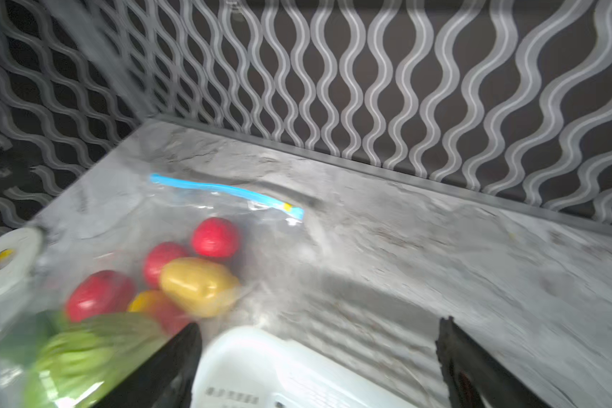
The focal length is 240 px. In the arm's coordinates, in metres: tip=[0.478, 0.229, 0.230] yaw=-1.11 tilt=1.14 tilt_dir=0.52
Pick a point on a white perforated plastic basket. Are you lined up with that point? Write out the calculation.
White perforated plastic basket: at (262, 377)
Going straight down, the gripper lands at: (335, 366)
Error right in the picture: about -0.076 m
Error up in the picture: about -0.002 m
Picture right, in the arm's axes = (cos(yaw), sin(yaw)) = (cos(-1.11), sin(-1.11)) = (0.445, -0.896)
Picture up, in the arm's axes = (-sin(yaw), cos(yaw)) = (0.896, 0.445)
Move = error right * picture right + error up * picture up = -0.076 * (0.445, -0.896) + (-0.002) * (0.896, 0.445) = (-0.036, 0.067) m
New position = tip + move = (0.478, 0.229) + (-0.036, 0.067) = (0.442, 0.296) m
Distance to move = sqrt((-0.036)^2 + 0.067^2) = 0.076 m
Lined up (within 0.02 m)? 0.076 >= 0.02, so no
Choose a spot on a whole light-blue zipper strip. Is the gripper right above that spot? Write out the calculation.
Whole light-blue zipper strip: at (295, 212)
Going straight down, the gripper lands at: (335, 366)
Error right in the picture: about -0.053 m
Error up in the picture: about 0.177 m
Picture right, in the arm's axes = (cos(yaw), sin(yaw)) = (cos(-1.11), sin(-1.11)) = (0.445, -0.896)
Picture up, in the arm's axes = (-sin(yaw), cos(yaw)) = (0.896, 0.445)
Move = error right * picture right + error up * picture up = -0.053 * (0.445, -0.896) + 0.177 * (0.896, 0.445) = (0.135, 0.126) m
New position = tip + move = (0.478, 0.229) + (0.135, 0.126) = (0.613, 0.355) m
Distance to move = sqrt(0.135^2 + 0.126^2) = 0.185 m
Lined up (within 0.02 m)? 0.185 >= 0.02, so no
